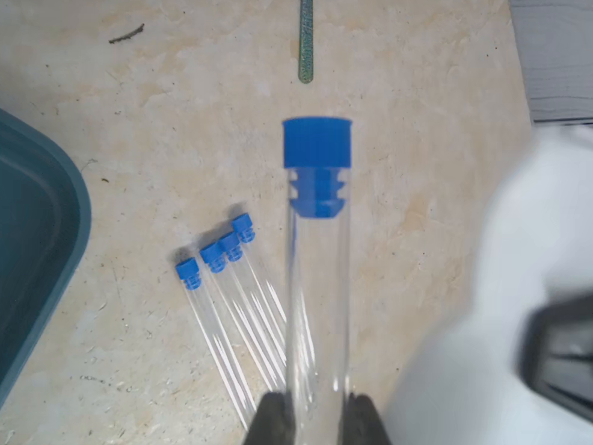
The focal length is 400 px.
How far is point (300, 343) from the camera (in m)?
0.079
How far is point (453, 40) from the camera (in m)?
0.502
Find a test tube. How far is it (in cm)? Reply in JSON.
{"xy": [316, 139], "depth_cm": 7.6}
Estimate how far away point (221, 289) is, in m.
0.325
